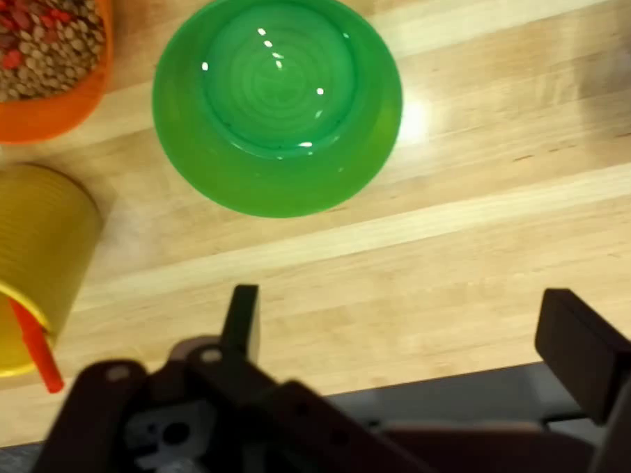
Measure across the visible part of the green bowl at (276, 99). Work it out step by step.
Physical size ~ 12.3 cm
Opposite edges: (153, 108), (401, 108)
Apparent size = 401 - 153 = 248 px
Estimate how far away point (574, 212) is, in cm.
34.5
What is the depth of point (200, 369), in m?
0.108
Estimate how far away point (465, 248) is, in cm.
36.7
